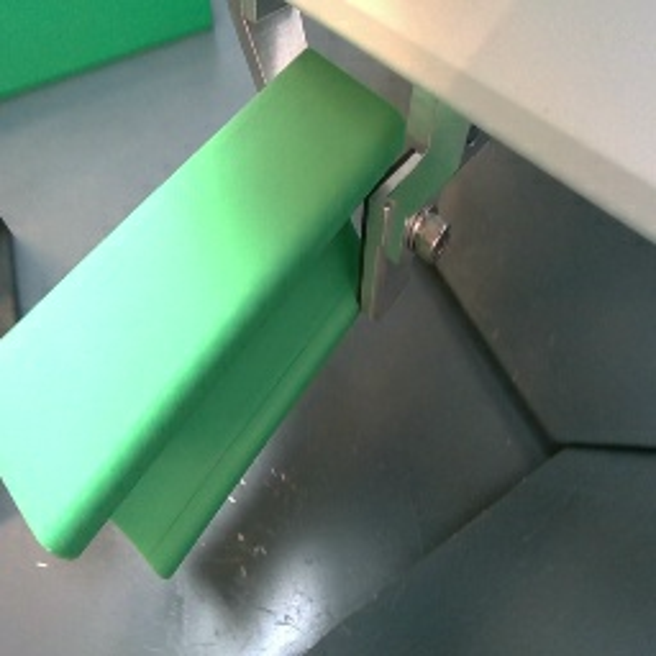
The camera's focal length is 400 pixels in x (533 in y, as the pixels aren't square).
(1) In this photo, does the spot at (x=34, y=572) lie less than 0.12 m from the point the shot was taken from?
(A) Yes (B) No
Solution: B
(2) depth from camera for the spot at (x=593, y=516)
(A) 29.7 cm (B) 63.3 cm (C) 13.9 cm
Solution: C
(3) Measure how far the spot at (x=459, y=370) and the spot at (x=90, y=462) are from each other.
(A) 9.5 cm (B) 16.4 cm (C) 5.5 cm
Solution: B
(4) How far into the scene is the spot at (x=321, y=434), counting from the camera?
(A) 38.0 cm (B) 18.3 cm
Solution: B
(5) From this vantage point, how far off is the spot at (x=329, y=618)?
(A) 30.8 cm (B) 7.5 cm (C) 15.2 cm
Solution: C
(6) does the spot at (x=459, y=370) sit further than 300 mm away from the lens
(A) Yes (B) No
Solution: B
